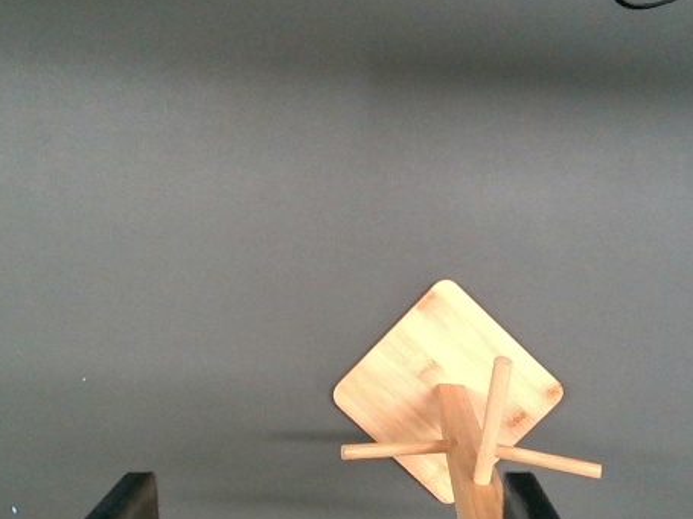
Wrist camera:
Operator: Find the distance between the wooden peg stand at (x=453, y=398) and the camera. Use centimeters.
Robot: ~50.3 centimeters
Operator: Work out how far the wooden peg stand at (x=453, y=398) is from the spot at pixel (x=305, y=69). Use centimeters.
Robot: ~33.1 centimeters
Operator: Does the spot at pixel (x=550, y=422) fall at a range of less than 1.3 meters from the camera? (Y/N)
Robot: Y
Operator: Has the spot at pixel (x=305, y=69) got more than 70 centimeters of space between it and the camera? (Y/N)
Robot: N
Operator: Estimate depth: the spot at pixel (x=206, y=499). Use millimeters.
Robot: ~584 millimeters
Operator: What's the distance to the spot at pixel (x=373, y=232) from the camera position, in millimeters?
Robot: ~563 millimeters
